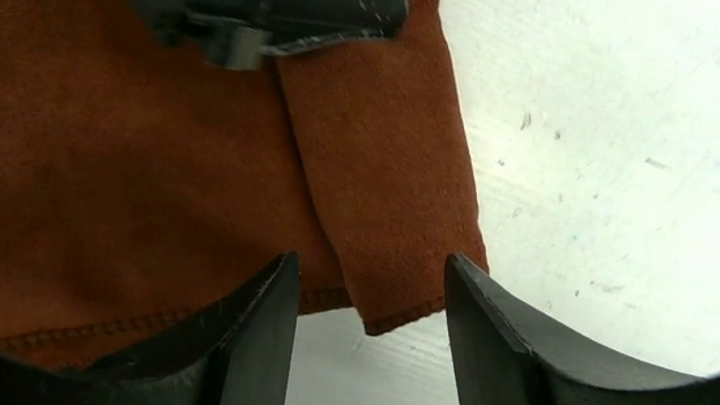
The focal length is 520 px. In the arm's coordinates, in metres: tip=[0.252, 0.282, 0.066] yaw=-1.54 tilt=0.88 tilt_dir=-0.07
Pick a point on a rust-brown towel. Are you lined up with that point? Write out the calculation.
Rust-brown towel: at (127, 177)
Where the gripper would land if lowered straight down: (361, 257)
Error right in the image ≈ -0.080 m
Error up in the image ≈ 0.027 m
Image right, in the arm's axes = (cos(yaw), sin(yaw)) = (cos(-1.54), sin(-1.54)) = (0.031, -1.000)
Image up, in the arm's axes = (-sin(yaw), cos(yaw)) = (1.000, 0.031)
Move = error right × image right + error up × image up = -0.080 × (0.031, -1.000) + 0.027 × (1.000, 0.031) = (0.025, 0.081) m
New position = tip + move = (0.252, 0.282) + (0.025, 0.081) = (0.277, 0.363) m
Length of the move = √(0.025² + 0.081²) = 0.085 m
Lined up (within 0.02 m)? 0.085 ≥ 0.02, so no
